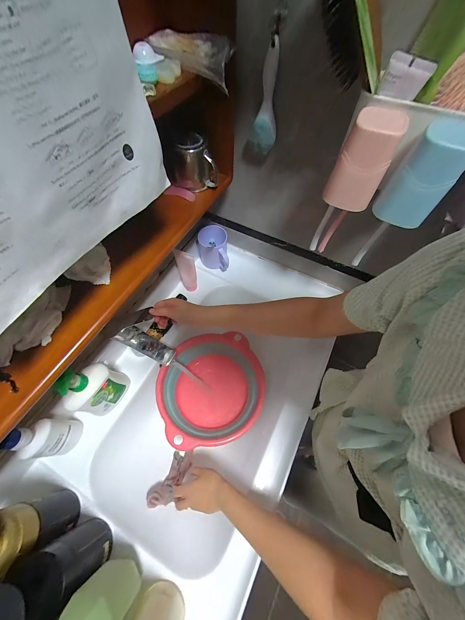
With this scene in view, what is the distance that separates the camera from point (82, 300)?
0.337 metres

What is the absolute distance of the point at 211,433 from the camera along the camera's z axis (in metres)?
0.557

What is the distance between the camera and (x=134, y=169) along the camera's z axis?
0.806ft

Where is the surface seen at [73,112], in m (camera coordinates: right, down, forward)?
(-0.123, -0.154, 0.174)

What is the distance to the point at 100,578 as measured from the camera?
1.033ft

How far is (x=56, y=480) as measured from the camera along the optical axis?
0.450m

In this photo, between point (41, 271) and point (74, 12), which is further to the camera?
point (41, 271)

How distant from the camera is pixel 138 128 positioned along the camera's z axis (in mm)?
228

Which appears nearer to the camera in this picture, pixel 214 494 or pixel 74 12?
pixel 74 12

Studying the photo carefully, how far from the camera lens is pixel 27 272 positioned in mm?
203

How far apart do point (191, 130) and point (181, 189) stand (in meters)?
0.098

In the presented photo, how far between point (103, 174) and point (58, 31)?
89mm

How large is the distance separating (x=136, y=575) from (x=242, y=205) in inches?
29.86

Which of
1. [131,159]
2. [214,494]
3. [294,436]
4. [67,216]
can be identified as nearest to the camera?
[67,216]

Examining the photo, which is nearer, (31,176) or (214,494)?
(31,176)

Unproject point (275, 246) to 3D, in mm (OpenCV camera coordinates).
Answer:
(122, -180, 640)

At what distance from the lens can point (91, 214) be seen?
22.6 cm

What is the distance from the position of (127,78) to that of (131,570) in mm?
656

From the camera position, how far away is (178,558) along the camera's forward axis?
1.360 ft

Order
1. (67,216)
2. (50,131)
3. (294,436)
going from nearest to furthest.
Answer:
1. (50,131)
2. (67,216)
3. (294,436)

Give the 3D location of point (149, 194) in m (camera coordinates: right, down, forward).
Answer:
(-0.101, -0.140, 0.273)

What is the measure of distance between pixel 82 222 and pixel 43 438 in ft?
1.339

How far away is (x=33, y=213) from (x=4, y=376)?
0.230 metres
